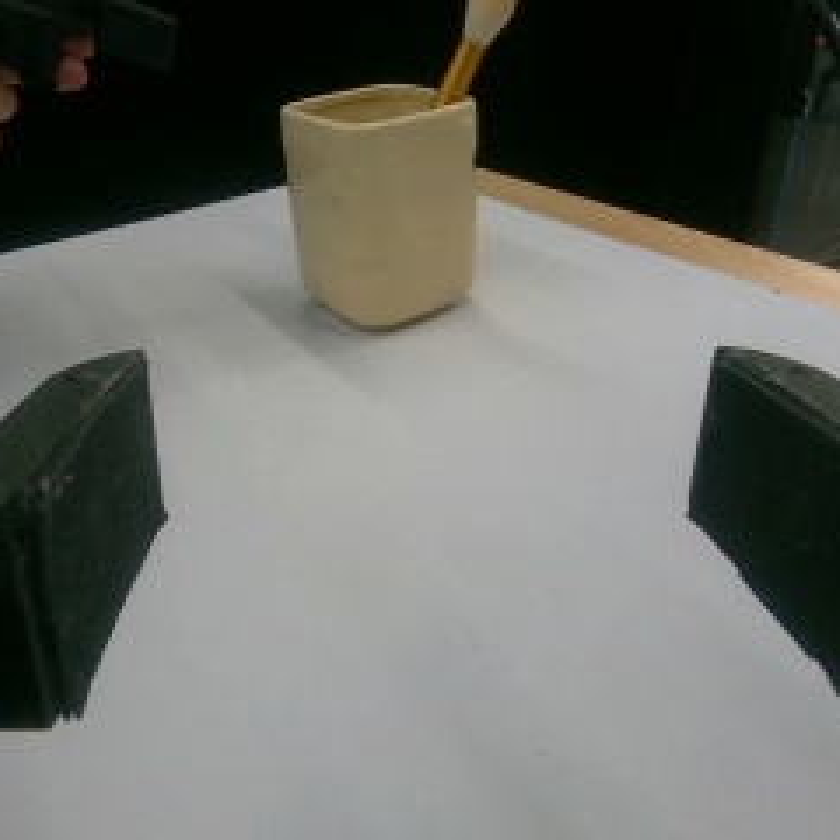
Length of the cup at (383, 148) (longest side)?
Around 5.5 inches.

